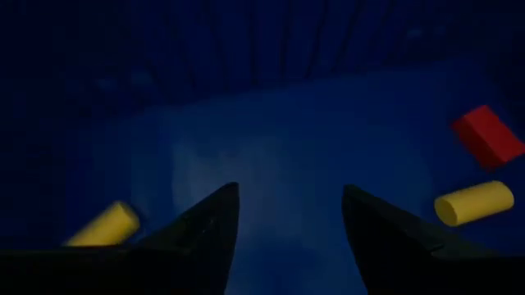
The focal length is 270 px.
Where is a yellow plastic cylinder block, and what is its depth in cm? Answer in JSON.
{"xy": [475, 201], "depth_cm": 24.8}
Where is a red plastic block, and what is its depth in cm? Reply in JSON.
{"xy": [488, 135], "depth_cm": 27.1}
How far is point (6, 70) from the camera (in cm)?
21.3
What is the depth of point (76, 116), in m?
0.290
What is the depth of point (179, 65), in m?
0.250
